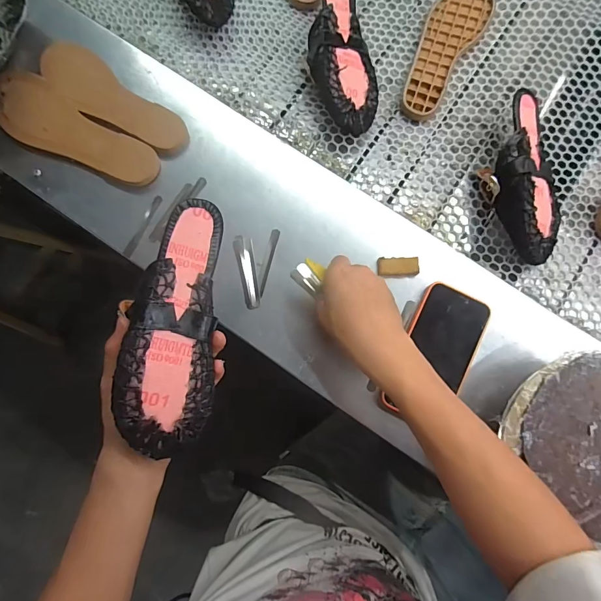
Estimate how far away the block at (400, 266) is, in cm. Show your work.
Edges: (376, 267), (419, 267)
Real size parallel to the image plane ≈ 5.3 cm
Size in pixels = 419 − 376 = 43 px
Focal length ≈ 380 px
Depth = focal length × real size / size in pixels = 380 × 5.3 / 43 = 46.8 cm
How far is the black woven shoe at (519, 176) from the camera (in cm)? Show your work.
Edges: (514, 94), (548, 258)
Real size parallel to the image plane ≈ 21.7 cm
Size in pixels = √((548 − 514)² + (258 − 94)²) = 167 px
Depth = focal length × real size / size in pixels = 380 × 21.7 / 167 = 49.4 cm
